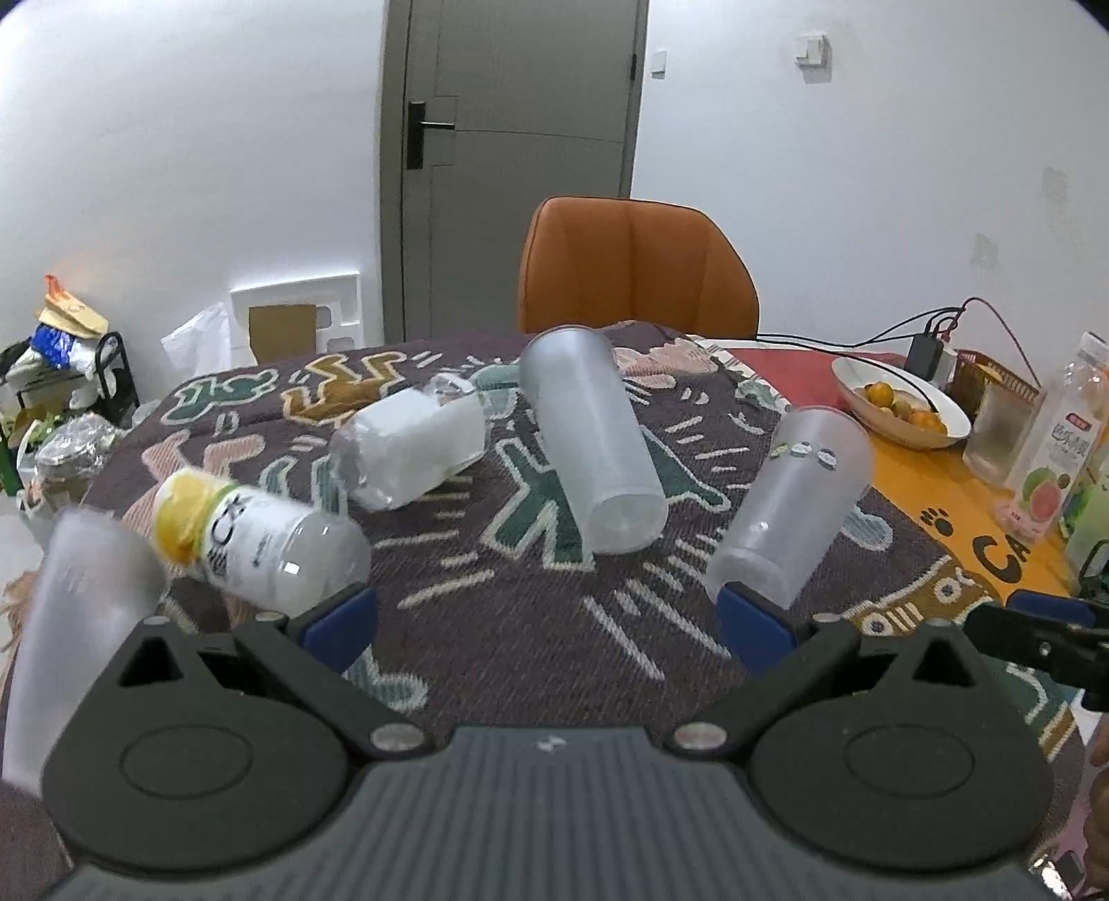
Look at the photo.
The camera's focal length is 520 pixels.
Is the fruit bowl at (926, 439) to the left or right of the frosted cup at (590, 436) in the image?
A) left
B) right
B)
In the photo, is the fruit bowl at (926, 439) further right or further left than the patterned cloth at (506, 624)?
A) right
B) left
A)
Tell me whether the patterned cloth at (506, 624) has to head closer to the camera or farther from the camera to reach the fruit bowl at (926, 439).
A) farther
B) closer
A)
Is the frosted cup more than 0.04 metres wide from edge to edge?
A) Yes
B) No
A)
Ignoring left and right, is the patterned cloth at (506, 624) up or down from the frosted cup in the picture?
A) up
B) down
B)
